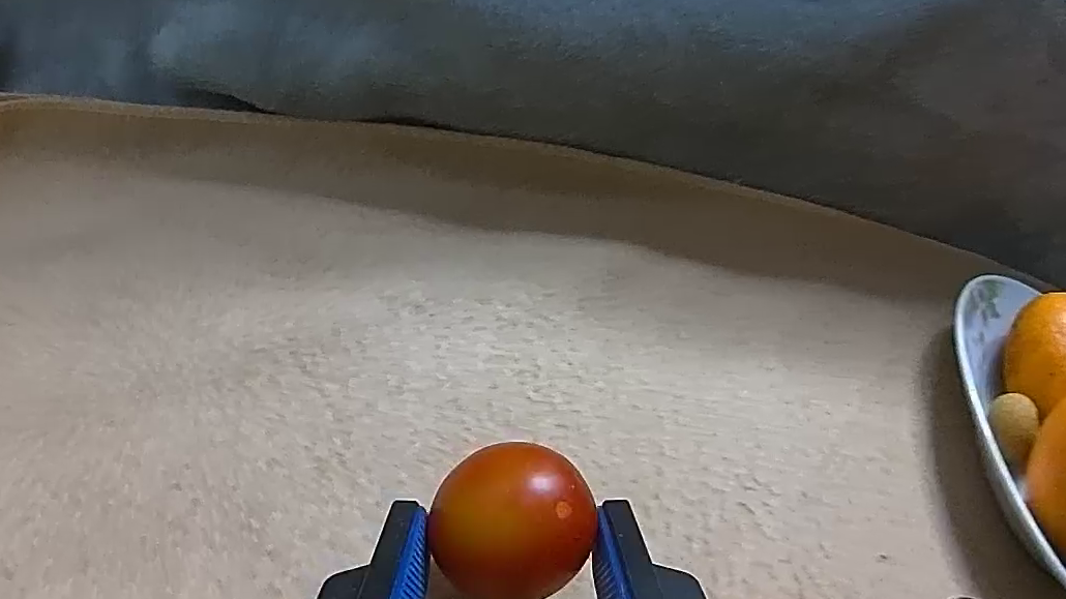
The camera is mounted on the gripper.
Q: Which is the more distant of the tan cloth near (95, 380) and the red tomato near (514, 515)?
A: The farther one is the tan cloth.
